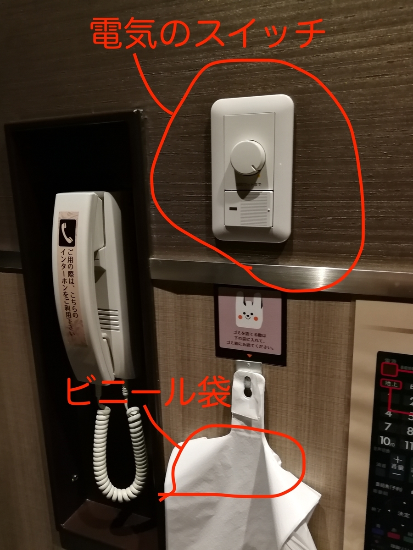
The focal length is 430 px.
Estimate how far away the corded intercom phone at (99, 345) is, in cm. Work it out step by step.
Opposite edges: (81, 192), (113, 501)
Physical span across the view ≈ 36.5 cm
Span in the image = √((113 - 81)² + (501 - 192)²) = 311 px
Depth = focal length × physical span / span in the image = 430 × 36.5 / 311 = 50.5 cm
